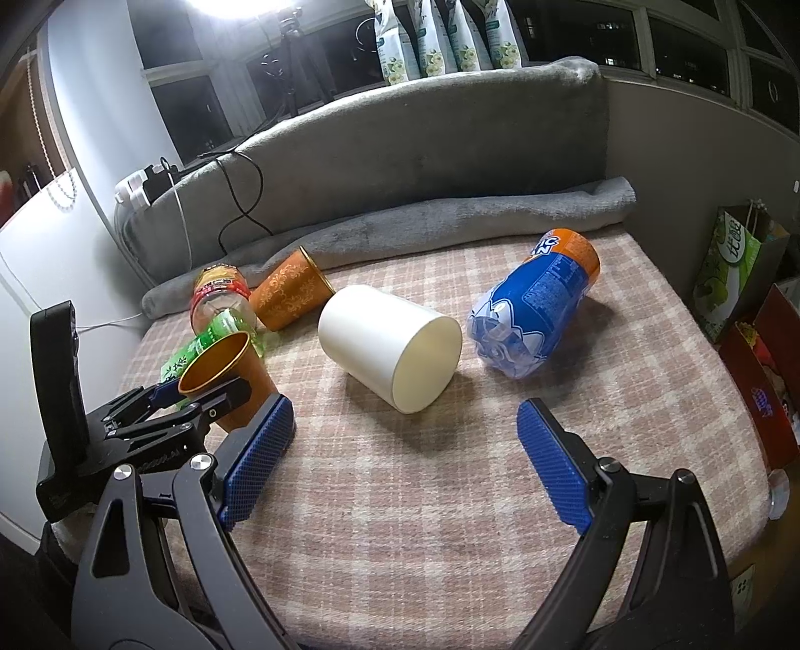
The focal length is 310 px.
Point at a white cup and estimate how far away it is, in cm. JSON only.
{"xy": [401, 348], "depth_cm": 18.0}
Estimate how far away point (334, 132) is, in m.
0.315
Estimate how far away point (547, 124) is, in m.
0.285
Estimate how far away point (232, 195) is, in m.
0.373
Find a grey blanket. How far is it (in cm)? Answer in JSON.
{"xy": [443, 222], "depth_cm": 34.4}
